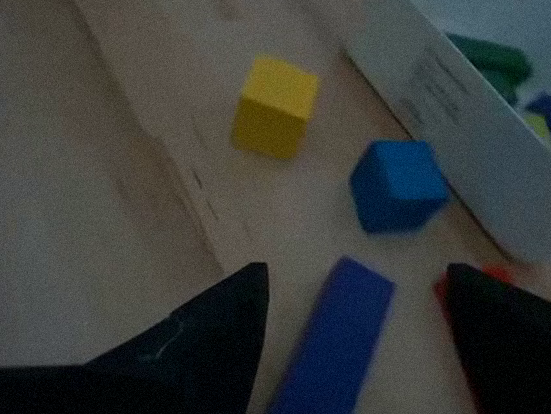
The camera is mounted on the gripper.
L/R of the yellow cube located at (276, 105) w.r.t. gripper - left
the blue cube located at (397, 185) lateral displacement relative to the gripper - right 0.02 meters
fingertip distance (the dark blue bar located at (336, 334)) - 0.04 meters
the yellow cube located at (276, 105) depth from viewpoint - 0.17 meters
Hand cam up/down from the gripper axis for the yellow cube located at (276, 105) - up
